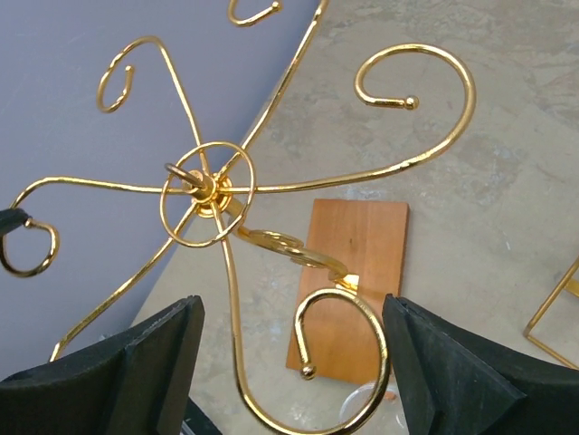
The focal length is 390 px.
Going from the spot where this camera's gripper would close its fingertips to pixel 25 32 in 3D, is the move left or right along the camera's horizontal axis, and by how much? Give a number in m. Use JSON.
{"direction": "left", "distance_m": 0.277}

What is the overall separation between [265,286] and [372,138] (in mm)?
249

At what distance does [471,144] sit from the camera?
0.465 metres

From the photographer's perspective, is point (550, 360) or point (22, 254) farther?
point (22, 254)

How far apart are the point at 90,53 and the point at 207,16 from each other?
169mm

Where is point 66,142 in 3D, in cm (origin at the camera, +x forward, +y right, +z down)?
(48.8, -27.4, -9.2)

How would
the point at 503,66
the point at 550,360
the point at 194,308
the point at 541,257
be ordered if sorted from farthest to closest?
1. the point at 503,66
2. the point at 541,257
3. the point at 550,360
4. the point at 194,308

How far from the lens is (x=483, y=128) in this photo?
1.524 ft

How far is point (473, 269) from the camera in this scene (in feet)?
1.383

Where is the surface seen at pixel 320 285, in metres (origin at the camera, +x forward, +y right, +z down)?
(0.483, 0.038, 0.084)

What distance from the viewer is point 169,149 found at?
23.26 inches

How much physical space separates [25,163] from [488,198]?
1.757ft

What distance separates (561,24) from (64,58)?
1.908 ft

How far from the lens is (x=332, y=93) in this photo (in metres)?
0.588

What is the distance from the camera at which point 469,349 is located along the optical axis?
0.085m

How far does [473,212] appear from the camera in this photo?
0.440 m

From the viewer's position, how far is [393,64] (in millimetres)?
552

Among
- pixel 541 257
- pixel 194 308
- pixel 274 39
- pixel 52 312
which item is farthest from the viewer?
pixel 274 39

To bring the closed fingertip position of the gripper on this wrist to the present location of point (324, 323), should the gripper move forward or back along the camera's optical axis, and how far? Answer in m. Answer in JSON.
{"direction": "forward", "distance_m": 0.315}

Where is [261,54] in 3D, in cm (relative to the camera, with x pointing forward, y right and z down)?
(63.7, -4.6, -26.2)

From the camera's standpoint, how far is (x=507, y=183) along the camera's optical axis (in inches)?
17.01

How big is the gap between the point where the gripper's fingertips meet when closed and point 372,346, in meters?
0.316

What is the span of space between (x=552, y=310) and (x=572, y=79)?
260mm

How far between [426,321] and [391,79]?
1.655 feet

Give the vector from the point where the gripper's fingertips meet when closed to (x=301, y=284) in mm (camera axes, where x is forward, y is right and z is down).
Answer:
(353, 14, 57)

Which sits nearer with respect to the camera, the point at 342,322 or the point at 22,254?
the point at 342,322
